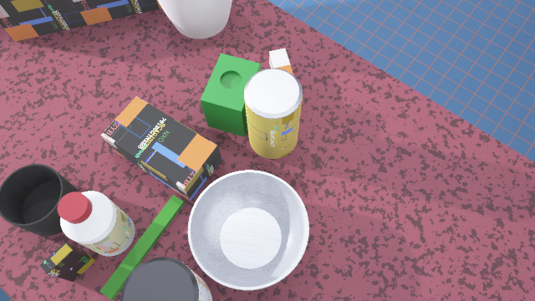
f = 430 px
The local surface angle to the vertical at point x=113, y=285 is 89 degrees.
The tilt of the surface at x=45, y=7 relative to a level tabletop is 90 degrees.
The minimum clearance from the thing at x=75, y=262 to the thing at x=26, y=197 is 4.4 cm.
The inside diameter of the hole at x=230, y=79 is 2.7 cm.
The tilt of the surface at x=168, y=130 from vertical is 90 degrees.
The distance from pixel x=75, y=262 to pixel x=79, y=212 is 9.3 cm.
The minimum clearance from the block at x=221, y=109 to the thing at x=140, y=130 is 3.1 cm.
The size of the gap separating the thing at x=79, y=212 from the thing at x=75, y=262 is 0.7 cm.
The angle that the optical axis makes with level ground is 66 degrees.
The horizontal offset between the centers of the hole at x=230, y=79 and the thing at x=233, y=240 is 18.7 cm.
